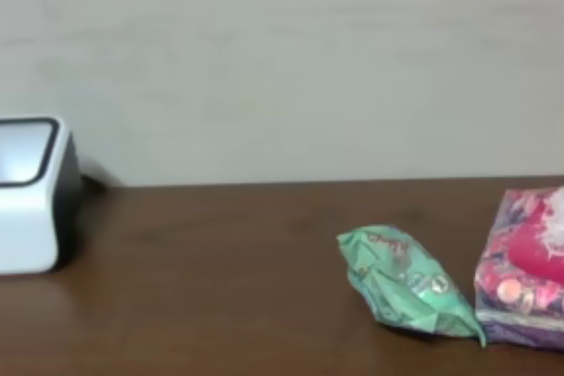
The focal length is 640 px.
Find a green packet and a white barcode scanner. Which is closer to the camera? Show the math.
Green packet: at (403, 282), depth ≈ 39.4 cm
White barcode scanner: at (10, 191), depth ≈ 45.3 cm
Depths: 39.4 < 45.3
Answer: green packet
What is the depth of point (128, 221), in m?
0.554
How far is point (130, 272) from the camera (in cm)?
47.8
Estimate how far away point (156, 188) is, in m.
0.612
